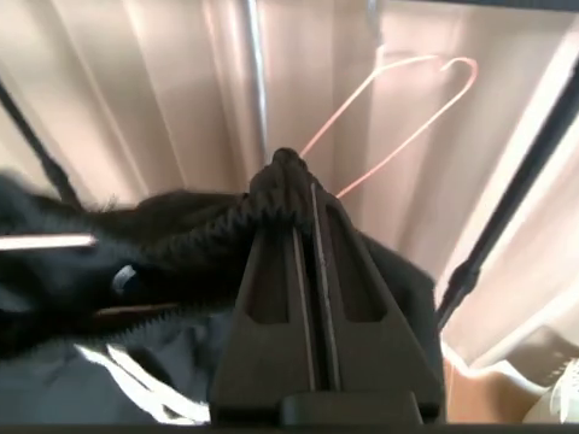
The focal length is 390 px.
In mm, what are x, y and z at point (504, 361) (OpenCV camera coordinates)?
(671, 450, 1234)

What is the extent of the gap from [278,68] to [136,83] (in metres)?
0.326

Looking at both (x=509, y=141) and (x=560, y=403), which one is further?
(x=560, y=403)

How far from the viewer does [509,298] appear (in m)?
0.934

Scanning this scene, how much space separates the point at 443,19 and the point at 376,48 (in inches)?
3.51

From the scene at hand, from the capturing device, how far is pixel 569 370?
928mm

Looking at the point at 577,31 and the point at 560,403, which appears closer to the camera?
the point at 577,31

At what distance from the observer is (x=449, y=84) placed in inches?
23.04

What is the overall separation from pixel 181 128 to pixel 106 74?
0.184m

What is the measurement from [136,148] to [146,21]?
370 millimetres

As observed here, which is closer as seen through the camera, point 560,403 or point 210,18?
point 210,18

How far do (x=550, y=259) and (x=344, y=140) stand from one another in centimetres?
47.1

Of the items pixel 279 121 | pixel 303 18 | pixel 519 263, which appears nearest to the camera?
pixel 303 18

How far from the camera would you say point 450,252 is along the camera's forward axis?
2.682 ft

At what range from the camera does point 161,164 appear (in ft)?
3.187

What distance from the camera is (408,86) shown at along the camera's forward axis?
59.8cm

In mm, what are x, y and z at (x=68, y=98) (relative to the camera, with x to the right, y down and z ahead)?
(-531, -286, 908)

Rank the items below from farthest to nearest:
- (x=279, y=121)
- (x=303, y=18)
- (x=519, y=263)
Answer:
(x=519, y=263) → (x=279, y=121) → (x=303, y=18)

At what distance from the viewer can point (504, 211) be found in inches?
17.03

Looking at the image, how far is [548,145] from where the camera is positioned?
1.162 ft

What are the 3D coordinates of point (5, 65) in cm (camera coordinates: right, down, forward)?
(-64.1, -34.3, 84.3)

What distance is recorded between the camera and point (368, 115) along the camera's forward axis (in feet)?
2.103

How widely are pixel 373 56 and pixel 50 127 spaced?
0.852m
